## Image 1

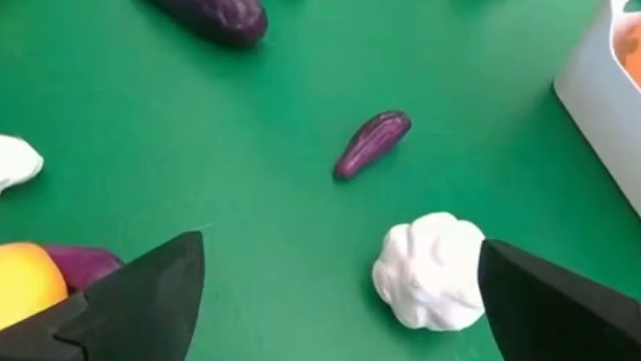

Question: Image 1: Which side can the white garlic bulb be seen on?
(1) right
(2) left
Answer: (1)

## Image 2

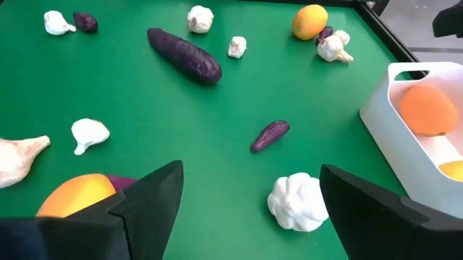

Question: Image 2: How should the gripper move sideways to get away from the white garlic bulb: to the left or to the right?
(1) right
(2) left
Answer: (1)

